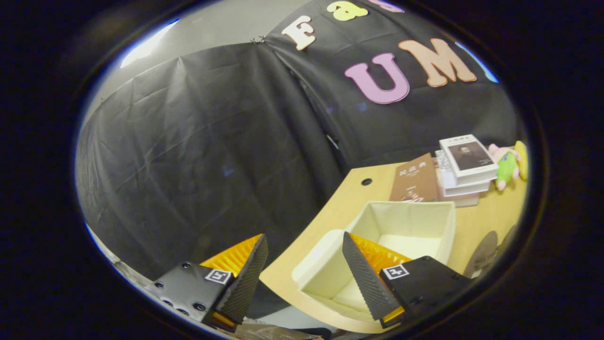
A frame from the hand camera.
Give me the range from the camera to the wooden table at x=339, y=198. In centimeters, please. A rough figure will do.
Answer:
~69 centimeters
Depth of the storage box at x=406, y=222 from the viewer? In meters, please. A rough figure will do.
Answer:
~0.28 meters
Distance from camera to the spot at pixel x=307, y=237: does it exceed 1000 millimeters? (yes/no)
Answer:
No
